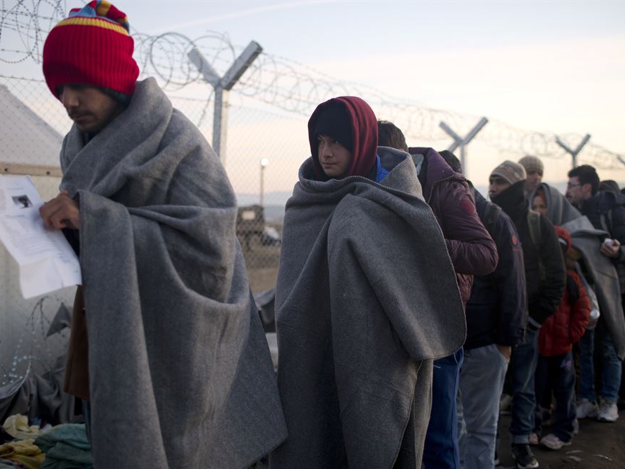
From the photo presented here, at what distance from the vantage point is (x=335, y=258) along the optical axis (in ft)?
7.52

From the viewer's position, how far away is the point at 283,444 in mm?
2323

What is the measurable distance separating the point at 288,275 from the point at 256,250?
1677cm

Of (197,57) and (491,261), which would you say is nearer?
(491,261)

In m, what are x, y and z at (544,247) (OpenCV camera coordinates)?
(1.64, 0.09, 4.14)

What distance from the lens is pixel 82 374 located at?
1.84m

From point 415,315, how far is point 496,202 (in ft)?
7.32

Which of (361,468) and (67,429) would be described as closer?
(361,468)

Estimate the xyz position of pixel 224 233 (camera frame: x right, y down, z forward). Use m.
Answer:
(-0.27, 0.00, 1.78)

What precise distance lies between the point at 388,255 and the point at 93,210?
1.15 m

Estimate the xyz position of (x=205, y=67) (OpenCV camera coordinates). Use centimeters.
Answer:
(-90, -141, 488)

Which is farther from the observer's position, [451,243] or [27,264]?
[451,243]

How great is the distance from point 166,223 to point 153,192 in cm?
14

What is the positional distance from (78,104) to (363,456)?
1.61m

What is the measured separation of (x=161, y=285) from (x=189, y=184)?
333mm

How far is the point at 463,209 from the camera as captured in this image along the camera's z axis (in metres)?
2.79

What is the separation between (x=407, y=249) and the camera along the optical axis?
2.38 metres

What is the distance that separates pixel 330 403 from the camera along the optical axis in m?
2.42

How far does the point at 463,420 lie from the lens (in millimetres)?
3516

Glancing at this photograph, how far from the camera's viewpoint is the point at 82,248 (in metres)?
1.63

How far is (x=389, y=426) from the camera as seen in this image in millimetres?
2244

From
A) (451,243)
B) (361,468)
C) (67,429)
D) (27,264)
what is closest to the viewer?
(27,264)

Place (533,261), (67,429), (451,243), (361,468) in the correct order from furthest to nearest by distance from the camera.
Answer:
1. (533,261)
2. (67,429)
3. (451,243)
4. (361,468)
